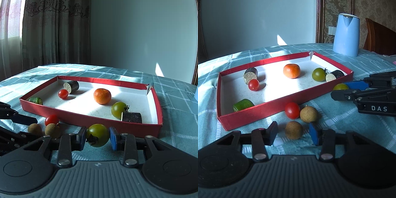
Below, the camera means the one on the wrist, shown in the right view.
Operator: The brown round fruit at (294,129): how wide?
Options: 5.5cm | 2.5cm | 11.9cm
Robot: 2.5cm
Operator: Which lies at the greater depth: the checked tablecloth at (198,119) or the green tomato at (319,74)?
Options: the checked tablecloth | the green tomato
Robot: the green tomato
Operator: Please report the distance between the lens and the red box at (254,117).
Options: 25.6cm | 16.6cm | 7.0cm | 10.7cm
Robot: 16.6cm
